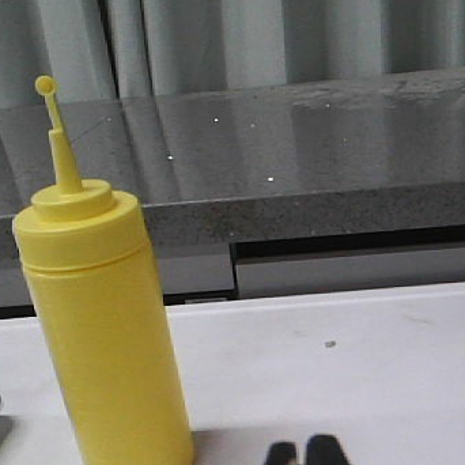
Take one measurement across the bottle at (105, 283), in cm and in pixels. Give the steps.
Actual span ≈ 6.0 cm
Edges: (34, 304), (155, 269)
Apparent span = √((155 − 34)² + (304 − 269)²) = 126 px
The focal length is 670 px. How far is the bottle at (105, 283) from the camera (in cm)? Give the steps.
Distance from the camera = focal length × actual span / apparent span = 670 × 6.0 / 126 = 31.9 cm
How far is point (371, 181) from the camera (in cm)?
56.1
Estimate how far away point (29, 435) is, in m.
0.444
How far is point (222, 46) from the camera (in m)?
1.126
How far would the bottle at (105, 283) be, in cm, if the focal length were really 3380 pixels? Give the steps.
Distance from the camera = focal length × actual span / apparent span = 3380 × 6.0 / 126 = 161.0 cm
